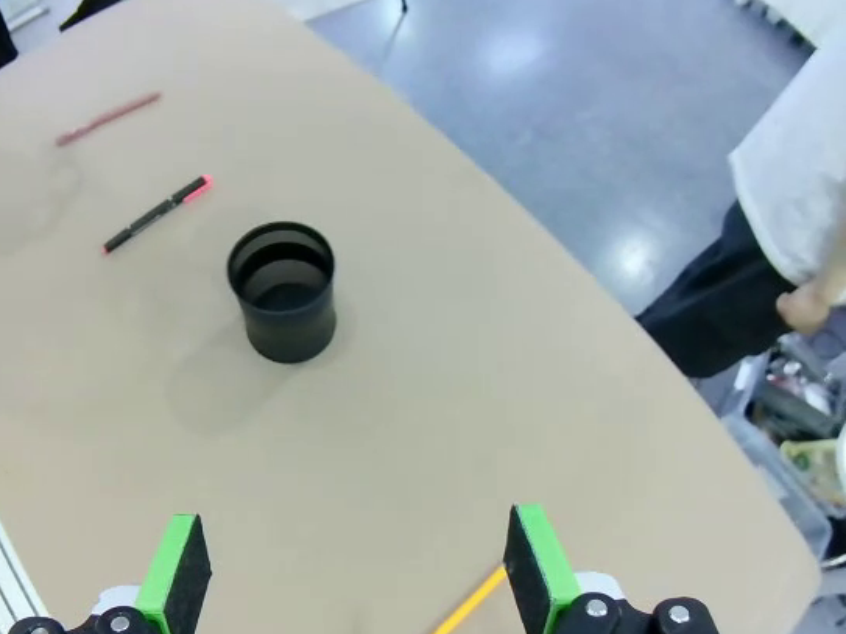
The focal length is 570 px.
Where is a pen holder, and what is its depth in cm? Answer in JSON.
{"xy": [279, 267], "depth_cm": 47.8}
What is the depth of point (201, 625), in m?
0.412
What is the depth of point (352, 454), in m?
0.467
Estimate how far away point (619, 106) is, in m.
1.950
